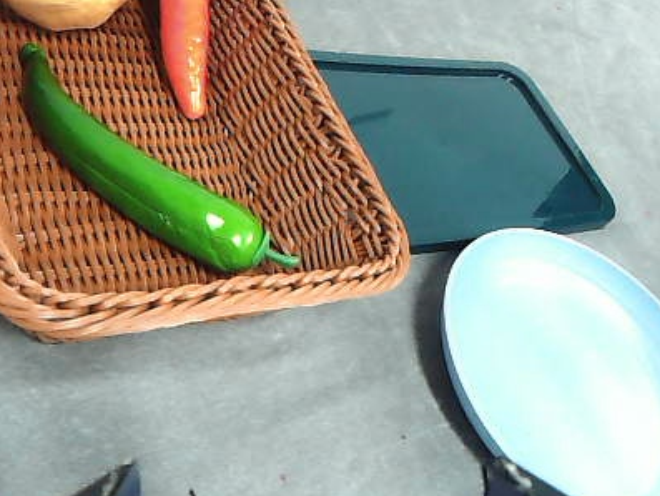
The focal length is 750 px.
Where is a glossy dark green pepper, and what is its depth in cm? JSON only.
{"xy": [140, 185], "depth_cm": 33.7}
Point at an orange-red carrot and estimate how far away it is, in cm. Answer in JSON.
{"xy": [185, 17], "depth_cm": 40.2}
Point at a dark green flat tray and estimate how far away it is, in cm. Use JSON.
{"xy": [462, 138], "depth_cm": 53.5}
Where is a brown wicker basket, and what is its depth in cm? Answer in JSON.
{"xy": [321, 182], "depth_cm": 38.2}
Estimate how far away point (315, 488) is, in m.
0.338
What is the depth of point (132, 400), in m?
0.321
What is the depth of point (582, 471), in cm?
41.4
